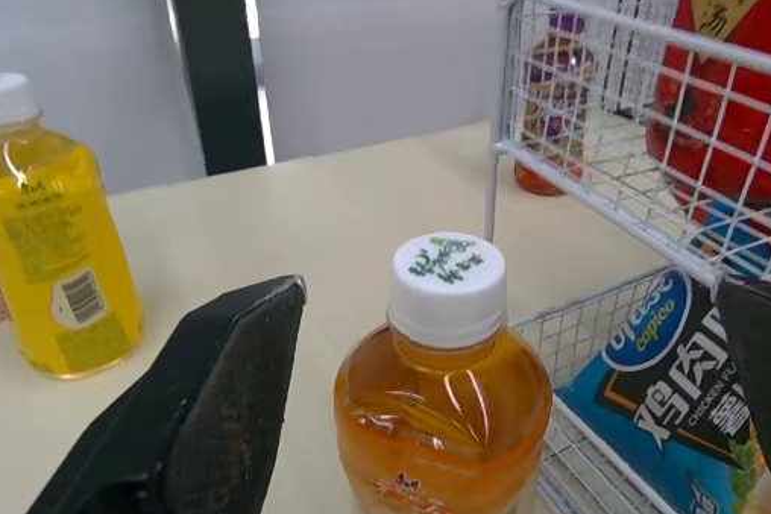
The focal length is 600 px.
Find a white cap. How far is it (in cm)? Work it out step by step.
Pixel: (448, 284)
Edge pixels: (390, 291), (506, 291)
Apparent size = 506 - 390 = 116 px
Actual size ≈ 2.9 cm
Depth = focal length · actual size / apparent size = 600 · 2.9 / 116 = 15.0 cm
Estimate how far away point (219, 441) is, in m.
0.067
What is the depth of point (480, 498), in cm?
15.8
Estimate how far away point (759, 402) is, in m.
0.088
